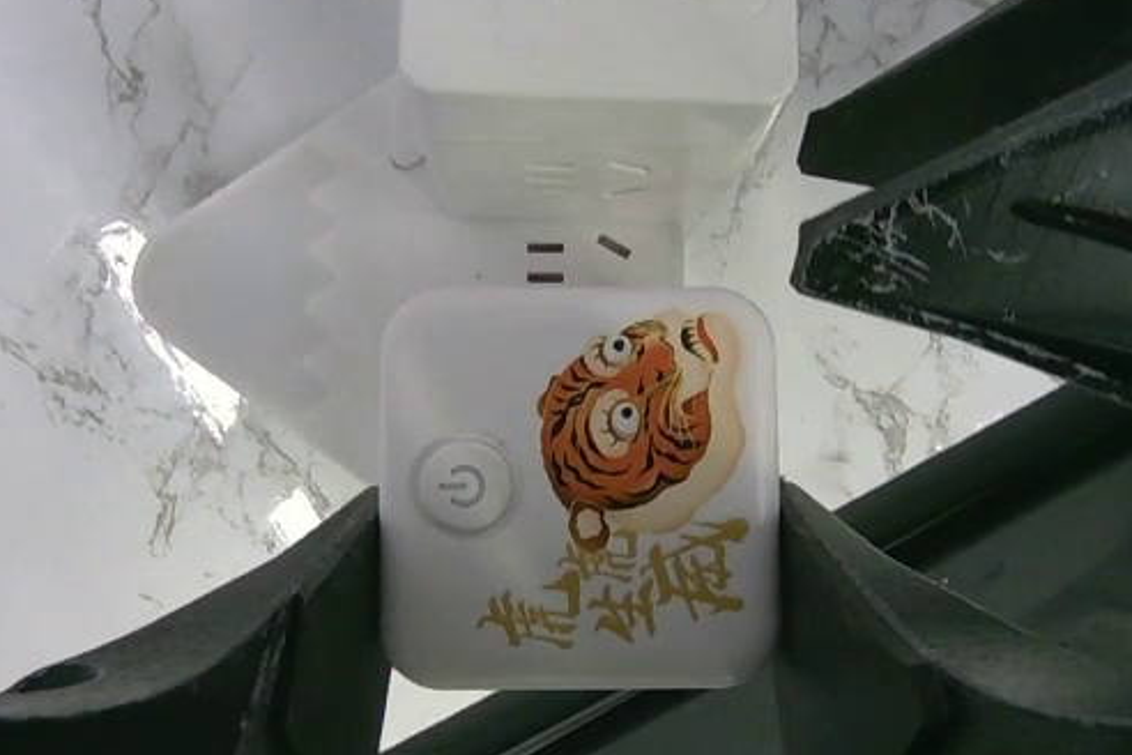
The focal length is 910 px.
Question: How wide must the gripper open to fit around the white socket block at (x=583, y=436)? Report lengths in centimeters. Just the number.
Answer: 5.5

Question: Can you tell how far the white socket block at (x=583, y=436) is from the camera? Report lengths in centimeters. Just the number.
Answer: 12.4

